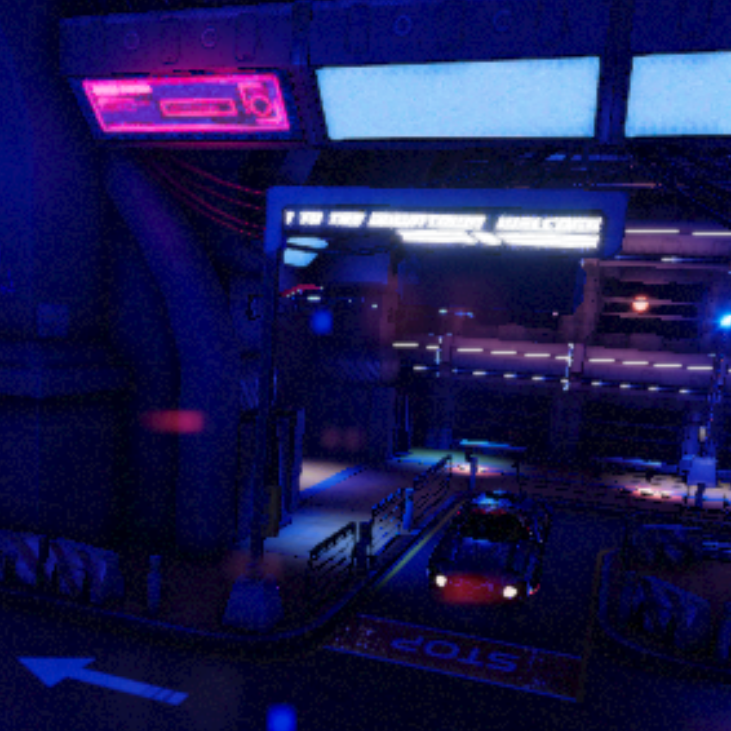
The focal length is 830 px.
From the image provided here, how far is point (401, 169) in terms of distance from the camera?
1220 inches

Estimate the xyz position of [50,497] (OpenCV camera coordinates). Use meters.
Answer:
(-6.30, 2.67, 15.81)

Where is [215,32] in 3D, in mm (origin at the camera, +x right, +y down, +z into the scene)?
(-2655, -5571, 15144)

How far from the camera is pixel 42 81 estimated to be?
15872mm

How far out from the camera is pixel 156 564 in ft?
44.9

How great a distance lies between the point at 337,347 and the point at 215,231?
1346 centimetres

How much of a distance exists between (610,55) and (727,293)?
20977mm

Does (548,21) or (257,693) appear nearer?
(257,693)

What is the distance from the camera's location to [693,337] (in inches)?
1288

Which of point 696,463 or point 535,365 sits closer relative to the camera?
point 696,463

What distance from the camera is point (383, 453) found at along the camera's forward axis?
3091cm

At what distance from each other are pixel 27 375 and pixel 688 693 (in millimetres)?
12702

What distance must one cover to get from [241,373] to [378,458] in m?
12.1

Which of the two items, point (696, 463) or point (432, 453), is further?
point (432, 453)

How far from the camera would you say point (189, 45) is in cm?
1529

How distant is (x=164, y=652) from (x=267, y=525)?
2704 mm

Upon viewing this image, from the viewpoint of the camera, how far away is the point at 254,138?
1612cm

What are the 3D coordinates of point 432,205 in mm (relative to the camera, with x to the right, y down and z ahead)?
(922, -2219, 12718)

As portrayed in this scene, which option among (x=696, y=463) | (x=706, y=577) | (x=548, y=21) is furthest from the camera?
(x=696, y=463)

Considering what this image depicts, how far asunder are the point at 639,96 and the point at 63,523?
1283 cm

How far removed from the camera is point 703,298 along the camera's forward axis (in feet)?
107

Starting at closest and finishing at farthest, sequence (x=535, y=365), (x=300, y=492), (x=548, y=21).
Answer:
(x=548, y=21) → (x=300, y=492) → (x=535, y=365)

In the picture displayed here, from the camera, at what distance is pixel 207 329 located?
683 inches
